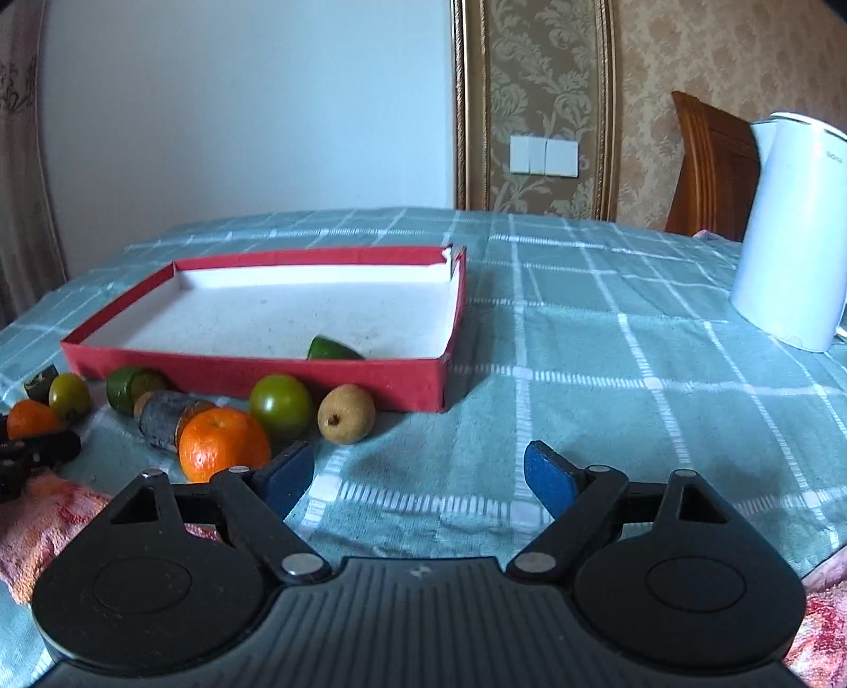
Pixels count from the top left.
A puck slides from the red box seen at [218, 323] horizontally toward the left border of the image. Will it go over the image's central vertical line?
no

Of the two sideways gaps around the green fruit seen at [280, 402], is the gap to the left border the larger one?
no

